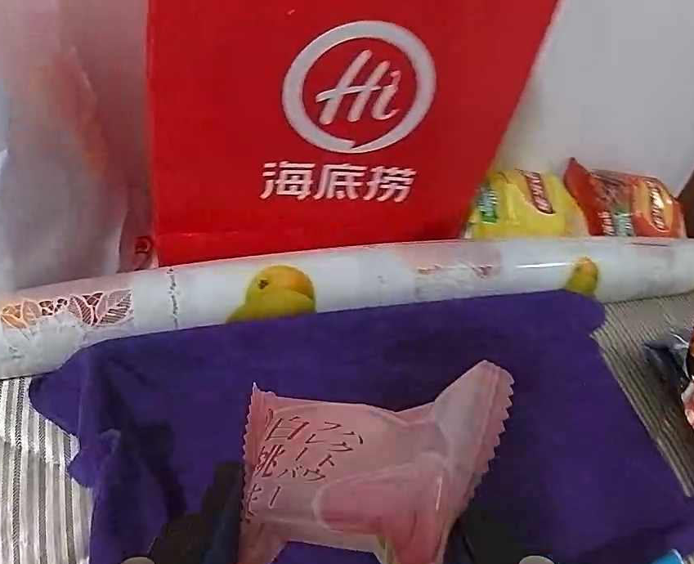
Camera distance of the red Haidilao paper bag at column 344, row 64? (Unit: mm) Approximately 249 millimetres.
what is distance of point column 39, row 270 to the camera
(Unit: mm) Approximately 249 millimetres.
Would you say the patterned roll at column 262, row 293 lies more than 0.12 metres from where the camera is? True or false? True.
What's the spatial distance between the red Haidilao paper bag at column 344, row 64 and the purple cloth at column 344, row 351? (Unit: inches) Approximately 6.5 inches.
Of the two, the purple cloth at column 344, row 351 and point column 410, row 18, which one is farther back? The purple cloth at column 344, row 351.
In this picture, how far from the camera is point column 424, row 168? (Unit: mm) Approximately 317 millimetres.
